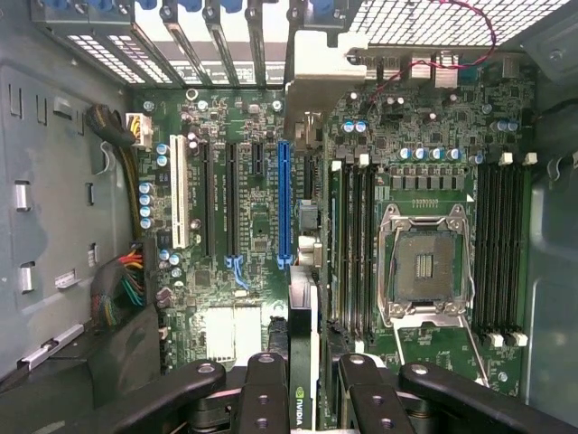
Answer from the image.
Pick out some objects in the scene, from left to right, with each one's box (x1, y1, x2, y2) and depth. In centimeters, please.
1. black cable bundle: [86, 104, 141, 239], 21.6 cm
2. green computer motherboard: [134, 68, 535, 396], 28.6 cm
3. white pci slot: [170, 135, 190, 249], 27.1 cm
4. black pcie slot: [200, 142, 215, 257], 28.5 cm
5. black pcie slot: [225, 143, 239, 258], 28.0 cm
6. black ram slot: [252, 143, 265, 175], 28.0 cm
7. blue pcie slot: [277, 140, 293, 269], 28.2 cm
8. black pcie slot: [303, 156, 315, 200], 28.4 cm
9. black pcie slot: [339, 165, 350, 328], 28.7 cm
10. black pcie slot: [350, 166, 364, 335], 28.5 cm
11. black pcie slot: [363, 165, 375, 338], 29.4 cm
12. metal cpu socket: [393, 231, 461, 302], 29.4 cm

